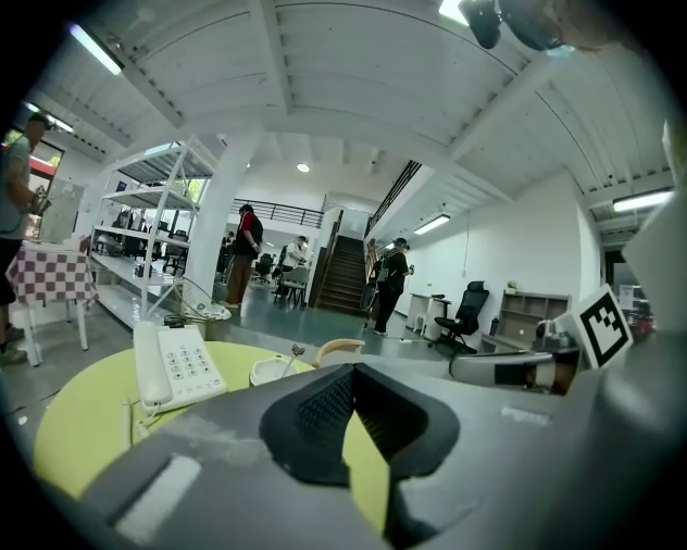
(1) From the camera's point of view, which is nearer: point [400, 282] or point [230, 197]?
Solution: Point [230, 197]
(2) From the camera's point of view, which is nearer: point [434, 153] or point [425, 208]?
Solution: Point [434, 153]
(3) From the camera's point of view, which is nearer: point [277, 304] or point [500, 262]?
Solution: Point [500, 262]
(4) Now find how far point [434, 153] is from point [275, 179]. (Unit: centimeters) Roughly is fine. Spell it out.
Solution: Six hundred seventy-six centimetres
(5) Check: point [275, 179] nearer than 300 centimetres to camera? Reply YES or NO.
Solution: NO
